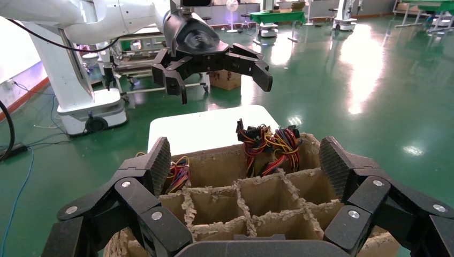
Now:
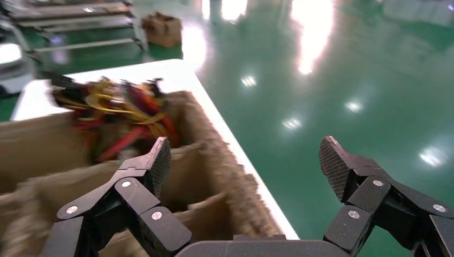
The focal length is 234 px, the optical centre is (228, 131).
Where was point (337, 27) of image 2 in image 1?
[389, 69]
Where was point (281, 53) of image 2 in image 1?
[333, 95]
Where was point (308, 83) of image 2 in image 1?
[359, 123]
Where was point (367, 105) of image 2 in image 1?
[429, 147]
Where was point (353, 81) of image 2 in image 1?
[411, 122]
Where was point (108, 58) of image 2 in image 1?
[178, 99]
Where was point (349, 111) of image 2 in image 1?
[408, 151]
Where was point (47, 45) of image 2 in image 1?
[132, 88]
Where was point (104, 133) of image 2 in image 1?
[257, 153]
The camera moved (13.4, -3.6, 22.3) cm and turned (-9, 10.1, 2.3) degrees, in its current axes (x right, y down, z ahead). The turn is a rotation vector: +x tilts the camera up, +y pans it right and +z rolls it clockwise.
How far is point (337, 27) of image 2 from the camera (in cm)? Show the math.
In image 1: (389, 69)
Lens distortion: small
Corrected for the turn = (389, 69) rotated by (9, -10.1, -2.3) degrees = (338, 30)
Disparity in y = 30 − 27 = 3 px, too small to triangulate
Depth by eye ≈ 348.0 cm
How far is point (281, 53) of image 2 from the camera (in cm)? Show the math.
In image 1: (333, 95)
Lens distortion: small
Corrected for the turn = (333, 95) rotated by (9, -10.1, -2.3) degrees = (287, 56)
Disparity in x = 287 − 281 = 6 px, too small to triangulate
Depth by eye ≈ 277.4 cm
